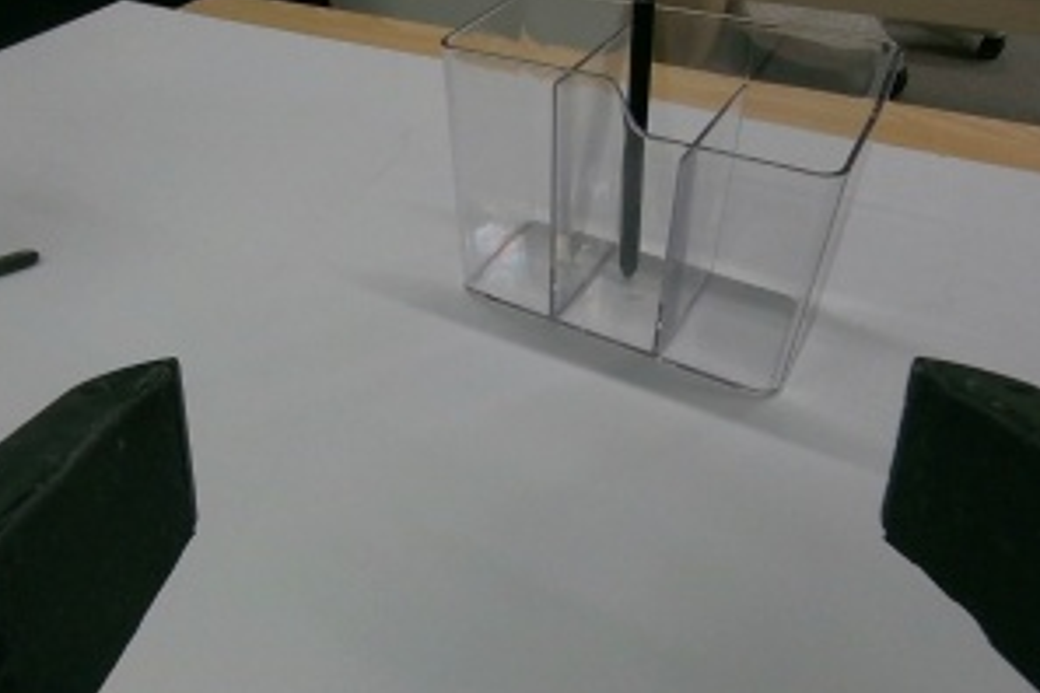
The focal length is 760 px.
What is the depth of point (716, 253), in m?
0.230
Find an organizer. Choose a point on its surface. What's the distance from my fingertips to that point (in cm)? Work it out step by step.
Where the fingertips would meet: at (527, 397), depth ≈ 11.2 cm
Organizer: at (684, 306), depth ≈ 25.0 cm
Ahead = object depth - fingertip depth = 25.0 - 11.2 = 13.8 cm
Right of the fingertips ≈ 6.3 cm
Down from the fingertips ≈ -2.0 cm
Total distance = sqrt(ahead^2 + right^2 + down^2) = sqrt(13.8^2 + 6.3^2 + (-2.0)^2) = 15.3 cm
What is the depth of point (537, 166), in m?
0.249
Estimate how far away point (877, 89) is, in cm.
22.4
